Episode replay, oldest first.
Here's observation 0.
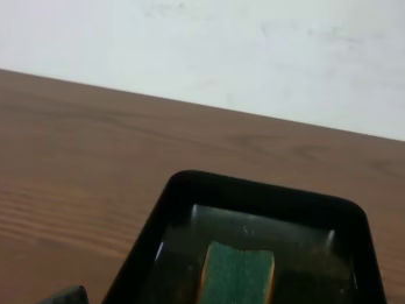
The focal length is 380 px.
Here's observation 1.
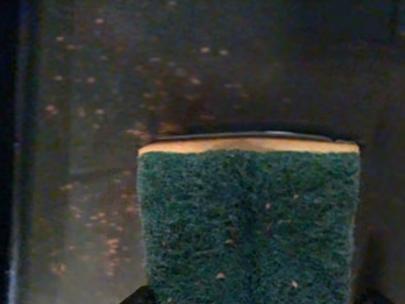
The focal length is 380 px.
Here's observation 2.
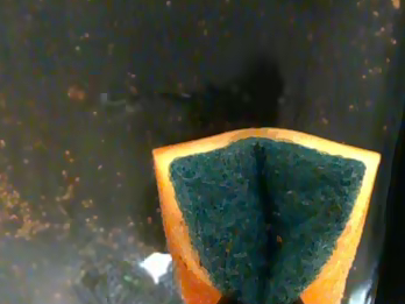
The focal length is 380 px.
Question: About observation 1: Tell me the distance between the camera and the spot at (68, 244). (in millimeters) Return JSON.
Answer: {"result_mm": 127}

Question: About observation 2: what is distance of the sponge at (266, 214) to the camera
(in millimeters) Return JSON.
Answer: {"result_mm": 87}

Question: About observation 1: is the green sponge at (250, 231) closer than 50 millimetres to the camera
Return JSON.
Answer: {"result": false}

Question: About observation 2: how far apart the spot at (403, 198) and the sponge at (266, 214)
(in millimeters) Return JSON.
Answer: {"result_mm": 79}

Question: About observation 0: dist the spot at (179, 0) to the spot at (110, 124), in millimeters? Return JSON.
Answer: {"result_mm": 198}

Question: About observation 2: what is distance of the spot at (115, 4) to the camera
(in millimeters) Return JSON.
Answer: {"result_mm": 137}

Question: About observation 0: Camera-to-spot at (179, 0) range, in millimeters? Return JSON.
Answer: {"result_mm": 551}

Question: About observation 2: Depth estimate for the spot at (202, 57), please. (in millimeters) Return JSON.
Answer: {"result_mm": 137}

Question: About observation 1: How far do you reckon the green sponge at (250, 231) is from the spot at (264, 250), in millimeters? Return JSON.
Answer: {"result_mm": 5}

